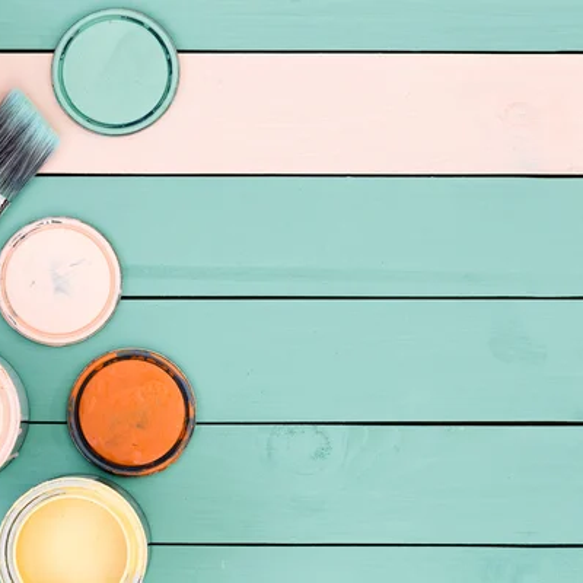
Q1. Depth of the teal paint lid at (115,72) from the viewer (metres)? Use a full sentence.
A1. Looking through the camera, the teal paint lid at (115,72) is about 0.866 m away.

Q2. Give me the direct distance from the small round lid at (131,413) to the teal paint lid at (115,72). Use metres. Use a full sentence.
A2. Taking depth into account, the small round lid at (131,413) and the teal paint lid at (115,72) are 0.240 m apart.

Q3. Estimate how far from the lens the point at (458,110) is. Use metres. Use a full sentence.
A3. The photo places the point at (458,110) at a depth of 0.872 m.

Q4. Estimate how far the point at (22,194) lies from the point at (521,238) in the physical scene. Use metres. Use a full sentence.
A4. The distance separating the point at (521,238) and the point at (22,194) is roughly 0.354 m.

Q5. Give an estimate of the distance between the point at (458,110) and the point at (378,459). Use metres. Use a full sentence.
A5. The vector from the point at (458,110) to the point at (378,459) has a length of 0.254 m.

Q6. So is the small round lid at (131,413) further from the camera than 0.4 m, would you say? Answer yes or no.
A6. yes

